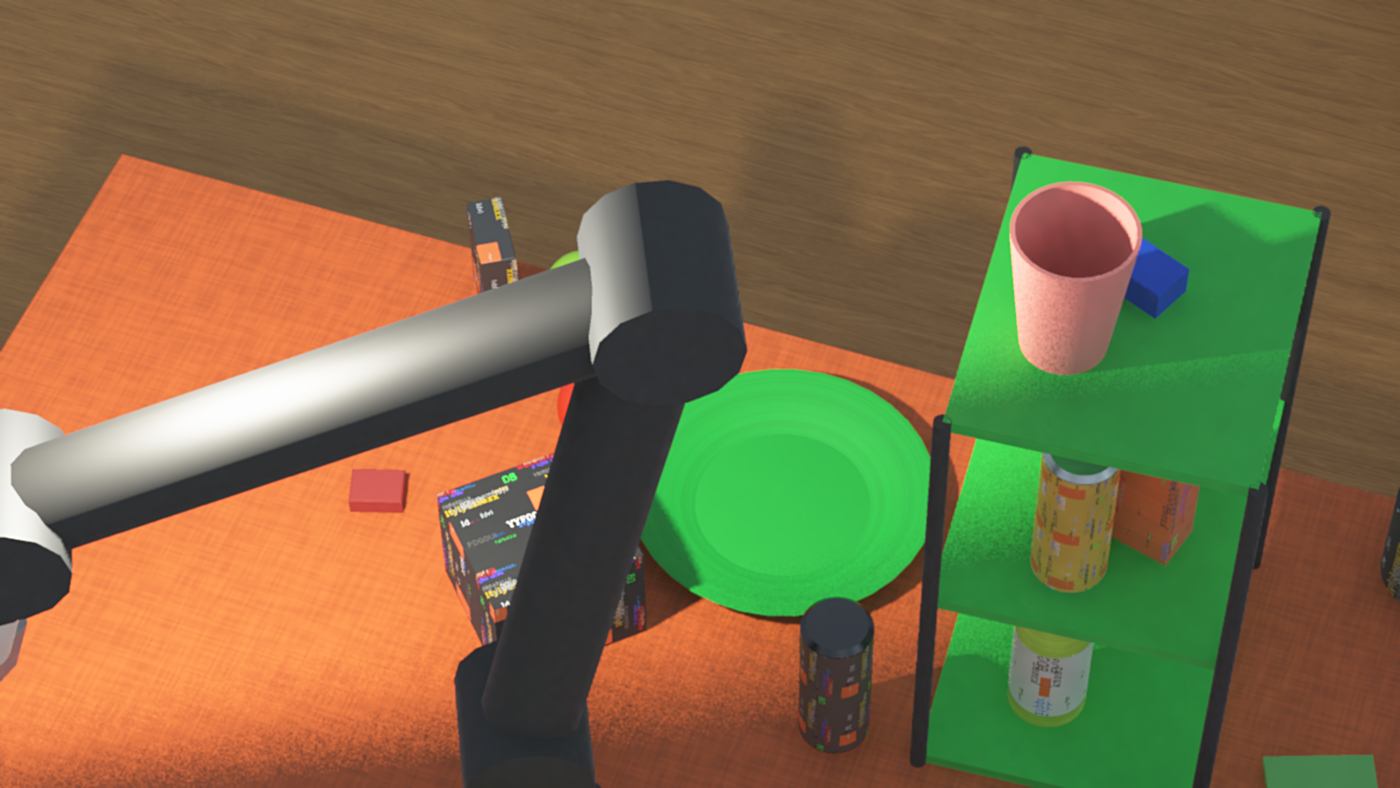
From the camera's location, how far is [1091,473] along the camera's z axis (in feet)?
7.60

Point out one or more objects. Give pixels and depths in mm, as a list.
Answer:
- plate (789,493): 2730 mm

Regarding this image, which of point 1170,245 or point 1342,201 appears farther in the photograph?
point 1342,201

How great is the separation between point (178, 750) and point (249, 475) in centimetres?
54.5

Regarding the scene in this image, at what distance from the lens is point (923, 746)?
8.391ft

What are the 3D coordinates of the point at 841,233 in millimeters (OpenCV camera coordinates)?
(163, -185, 4048)

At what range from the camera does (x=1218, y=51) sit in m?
4.22

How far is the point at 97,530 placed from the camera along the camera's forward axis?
2.14 meters

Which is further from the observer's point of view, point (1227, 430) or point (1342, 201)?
point (1342, 201)

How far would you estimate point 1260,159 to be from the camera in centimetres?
411.2

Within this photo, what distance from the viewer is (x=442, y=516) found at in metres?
2.62

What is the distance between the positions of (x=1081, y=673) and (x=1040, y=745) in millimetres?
69

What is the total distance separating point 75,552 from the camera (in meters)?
2.71

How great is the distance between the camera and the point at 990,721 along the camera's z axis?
2.59 meters

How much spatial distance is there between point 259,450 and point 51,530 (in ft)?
0.48

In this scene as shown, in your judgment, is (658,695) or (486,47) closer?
(658,695)

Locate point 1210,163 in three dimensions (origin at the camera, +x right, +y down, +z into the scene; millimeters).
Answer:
(598, -270, 4109)

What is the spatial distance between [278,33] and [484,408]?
2.25m
